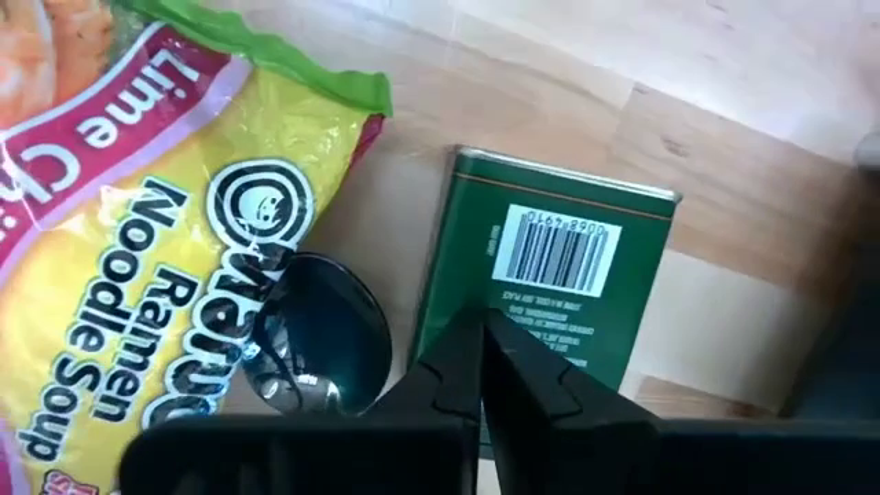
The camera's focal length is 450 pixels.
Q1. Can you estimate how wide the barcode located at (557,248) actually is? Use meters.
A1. 0.02 m

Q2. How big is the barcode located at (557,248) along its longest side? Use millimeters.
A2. 29 mm

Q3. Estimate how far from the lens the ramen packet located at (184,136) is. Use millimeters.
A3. 96 mm

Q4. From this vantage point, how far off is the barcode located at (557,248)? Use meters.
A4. 0.11 m

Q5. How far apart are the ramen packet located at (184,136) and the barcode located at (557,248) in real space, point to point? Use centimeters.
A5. 9 cm

